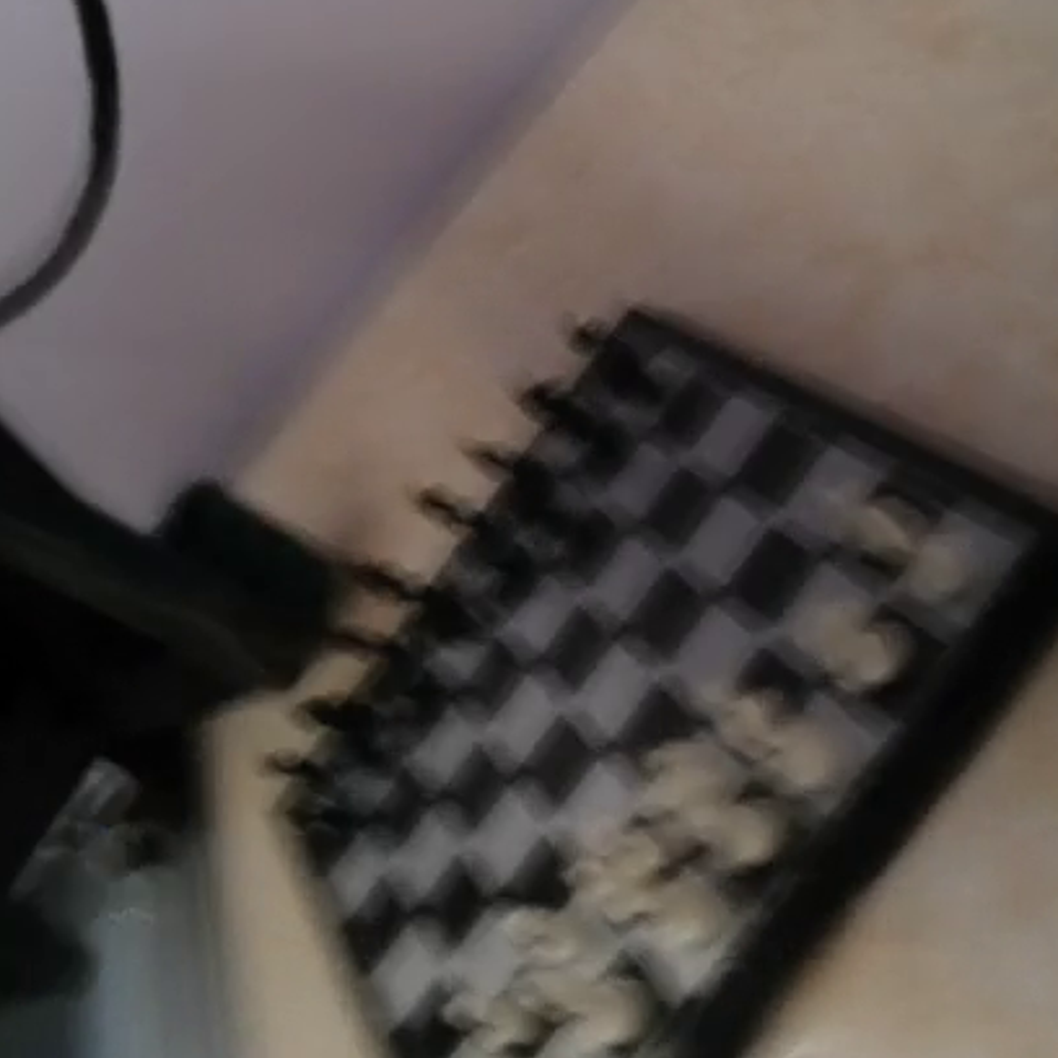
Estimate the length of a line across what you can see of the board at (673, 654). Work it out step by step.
Physical size ≈ 27.4 cm
Opposite edges: (382, 1036), (860, 410)
Size in pixels = √((860 - 382)² + (1036 - 410)²) = 788 px
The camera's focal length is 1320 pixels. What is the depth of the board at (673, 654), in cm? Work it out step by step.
Depth = focal length × physical size / size in pixels = 1320 × 27.4 / 788 = 45.9 cm
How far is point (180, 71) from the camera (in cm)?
80.6
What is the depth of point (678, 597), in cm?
44.7
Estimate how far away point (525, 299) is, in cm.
70.1
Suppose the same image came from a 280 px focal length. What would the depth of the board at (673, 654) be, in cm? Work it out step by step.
Depth = focal length × physical size / size in pixels = 280 × 27.4 / 788 = 9.7 cm
